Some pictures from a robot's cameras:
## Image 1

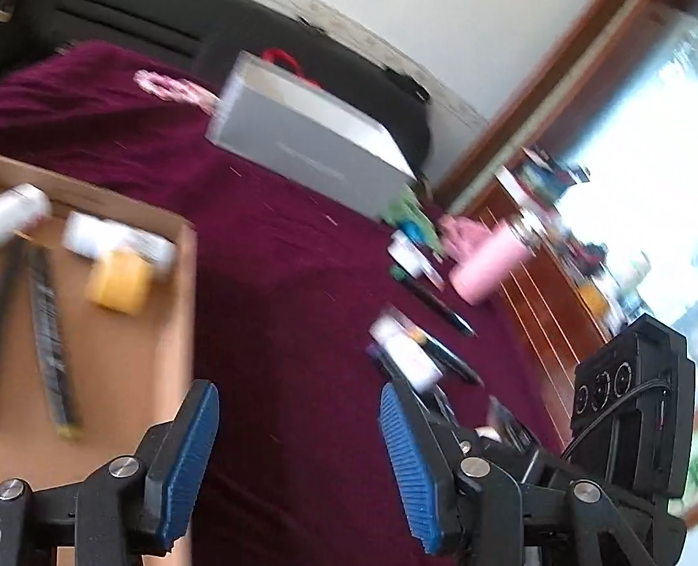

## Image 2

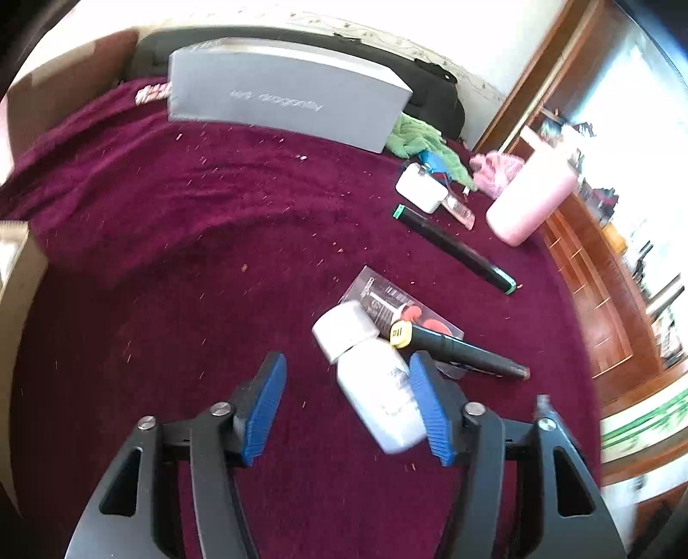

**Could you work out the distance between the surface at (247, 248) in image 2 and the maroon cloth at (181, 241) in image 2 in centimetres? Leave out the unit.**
4.9

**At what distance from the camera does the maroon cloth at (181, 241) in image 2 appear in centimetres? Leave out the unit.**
15.2

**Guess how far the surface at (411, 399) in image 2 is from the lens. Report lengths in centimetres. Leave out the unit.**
11.2

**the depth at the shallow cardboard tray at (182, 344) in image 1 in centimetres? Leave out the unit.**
23.3

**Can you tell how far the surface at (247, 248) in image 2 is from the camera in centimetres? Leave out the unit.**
16.8

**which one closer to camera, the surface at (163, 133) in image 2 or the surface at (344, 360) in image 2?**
surface at (344, 360) in image 2

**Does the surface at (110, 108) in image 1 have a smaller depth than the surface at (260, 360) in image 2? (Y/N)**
N

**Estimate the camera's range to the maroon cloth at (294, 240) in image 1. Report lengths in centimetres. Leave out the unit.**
45.8

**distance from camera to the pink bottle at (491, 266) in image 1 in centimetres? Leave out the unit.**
62.4

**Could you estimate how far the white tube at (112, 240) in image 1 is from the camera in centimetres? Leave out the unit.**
25.0

